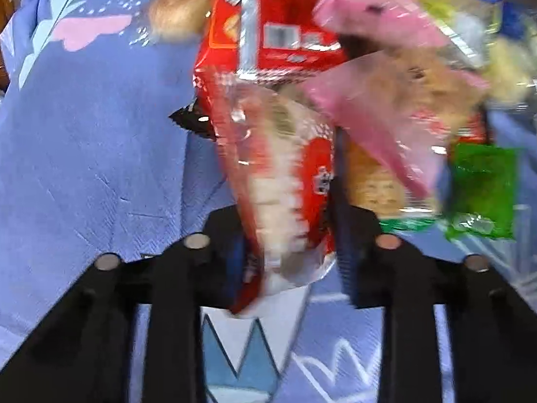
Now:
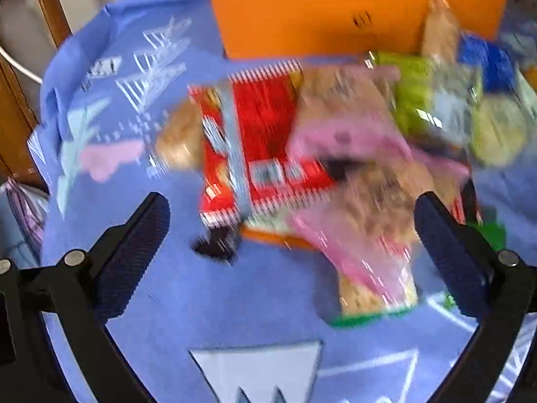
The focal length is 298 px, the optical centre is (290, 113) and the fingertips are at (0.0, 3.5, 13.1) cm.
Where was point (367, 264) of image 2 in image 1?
[400, 142]
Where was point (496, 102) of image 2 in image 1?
[508, 43]
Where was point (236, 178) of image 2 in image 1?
[246, 36]
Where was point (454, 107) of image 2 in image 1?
[473, 31]
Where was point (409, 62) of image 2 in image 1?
out of view
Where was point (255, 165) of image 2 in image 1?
[269, 26]
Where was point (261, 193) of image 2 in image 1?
[270, 58]
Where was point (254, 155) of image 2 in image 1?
[270, 17]
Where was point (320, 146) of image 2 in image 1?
[347, 17]
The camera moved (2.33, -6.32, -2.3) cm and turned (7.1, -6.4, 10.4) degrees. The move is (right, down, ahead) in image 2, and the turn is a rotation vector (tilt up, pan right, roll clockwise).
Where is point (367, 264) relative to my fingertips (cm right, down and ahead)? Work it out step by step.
Match in image 1: (400, 142)
Lens distortion: too large to triangulate
Estimated depth ≈ 14.4 cm
Right of the camera ≈ 4.2 cm
Down from the camera ≈ 8.3 cm
Offset = (right, down, depth) - fingertips = (4.2, 8.3, 14.4) - (0.0, 3.5, 13.1) = (4.2, 4.8, 1.3) cm
Would the fingertips close on that exact spot? no
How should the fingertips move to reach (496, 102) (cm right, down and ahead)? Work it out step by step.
Match in image 1: (508, 43)
Lens distortion: too large to triangulate
Estimated depth ≈ 21.4 cm
Right of the camera ≈ 17.8 cm
Down from the camera ≈ -0.9 cm
Offset = (right, down, depth) - fingertips = (17.8, -0.9, 21.4) - (0.0, 3.5, 13.1) = (17.8, -4.4, 8.3) cm
Would the fingertips close on that exact spot? no
